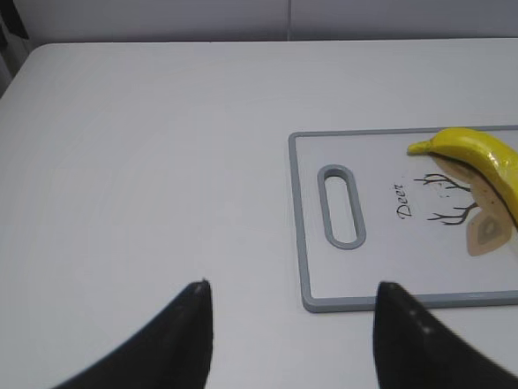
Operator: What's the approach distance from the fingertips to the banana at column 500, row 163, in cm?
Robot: The banana at column 500, row 163: 32.4 centimetres.
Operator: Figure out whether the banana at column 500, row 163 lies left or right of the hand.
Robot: Right for the banana at column 500, row 163.
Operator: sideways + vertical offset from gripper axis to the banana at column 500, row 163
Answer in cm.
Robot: Shift 21.3 centimetres right and 4.8 centimetres down.
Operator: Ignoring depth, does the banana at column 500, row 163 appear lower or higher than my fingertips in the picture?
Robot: The banana at column 500, row 163 is higher in the picture.
